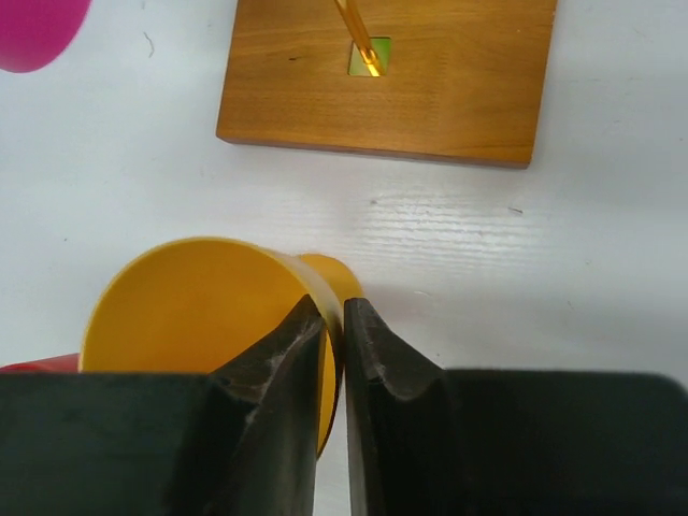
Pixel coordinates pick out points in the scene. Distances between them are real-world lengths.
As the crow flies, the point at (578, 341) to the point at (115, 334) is 0.242m.
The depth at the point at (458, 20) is 0.259m.
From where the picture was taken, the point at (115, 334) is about 0.136m away.
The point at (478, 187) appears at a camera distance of 0.268m.
